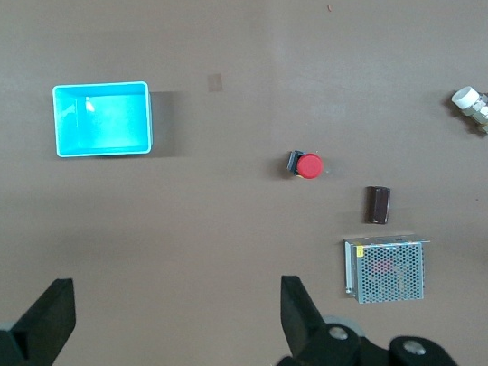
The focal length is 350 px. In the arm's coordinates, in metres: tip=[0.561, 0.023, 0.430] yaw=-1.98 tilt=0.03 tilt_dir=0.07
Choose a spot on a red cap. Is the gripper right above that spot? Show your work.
Red cap: pixel (310, 164)
Going straight down, the gripper lands at: (199, 173)
Gap right in the image ≈ 0.168 m
Gap up in the image ≈ 0.018 m
Image right, in the arm's axes = (cos(yaw), sin(yaw)) = (cos(-1.98), sin(-1.98)) = (-0.398, -0.917)
Image up, in the arm's axes = (-sin(yaw), cos(yaw)) = (0.917, -0.398)
Move = gap right × image right + gap up × image up = 0.168 × (-0.398, -0.917) + 0.018 × (0.917, -0.398) = (-0.050, -0.161) m
Target = tip + move = (0.561, 0.023) + (-0.050, -0.161) = (0.511, -0.138) m
Length of the move = √((-0.050)² + (-0.161)²) = 0.169 m
Lined up (within 0.02 m)? 0.169 ≥ 0.02, so no
